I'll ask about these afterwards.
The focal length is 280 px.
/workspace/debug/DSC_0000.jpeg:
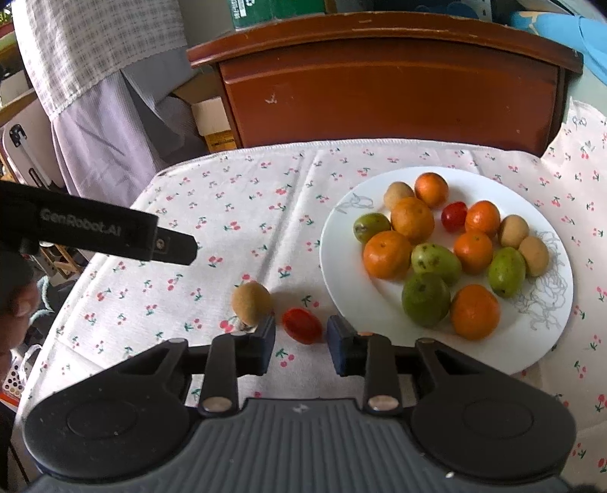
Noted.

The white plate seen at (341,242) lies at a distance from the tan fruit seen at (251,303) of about 7.9 cm.
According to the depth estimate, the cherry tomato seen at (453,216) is 19.4 cm from the camera.
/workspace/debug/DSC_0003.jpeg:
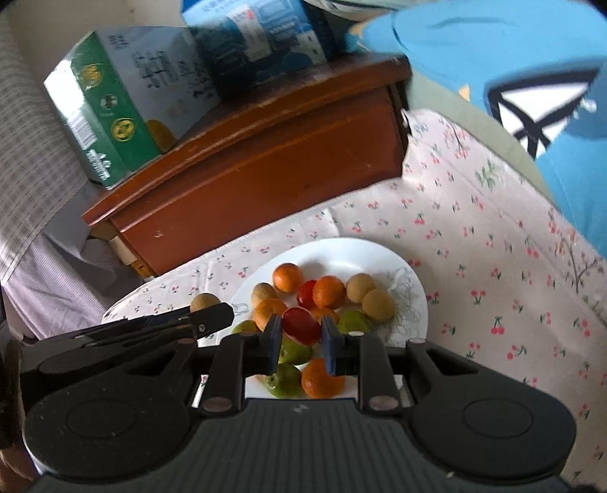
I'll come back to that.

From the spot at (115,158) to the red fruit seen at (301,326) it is 32.3 cm.
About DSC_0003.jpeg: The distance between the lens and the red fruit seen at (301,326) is 13.4 cm.
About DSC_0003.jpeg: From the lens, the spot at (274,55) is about 41.8 cm away.
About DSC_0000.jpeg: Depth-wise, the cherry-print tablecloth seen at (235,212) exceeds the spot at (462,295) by 14.4 cm.
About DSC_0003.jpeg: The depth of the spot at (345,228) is 33.9 cm.
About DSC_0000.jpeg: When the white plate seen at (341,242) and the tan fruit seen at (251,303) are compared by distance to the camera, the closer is the tan fruit.
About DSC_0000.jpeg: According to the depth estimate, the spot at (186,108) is 47.1 cm from the camera.
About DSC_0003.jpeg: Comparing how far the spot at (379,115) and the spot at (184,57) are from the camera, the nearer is the spot at (379,115).
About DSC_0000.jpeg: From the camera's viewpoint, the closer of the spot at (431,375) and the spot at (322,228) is the spot at (431,375).
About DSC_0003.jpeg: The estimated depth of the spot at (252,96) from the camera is 35.6 cm.
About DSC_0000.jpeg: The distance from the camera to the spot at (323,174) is 29.2 cm.
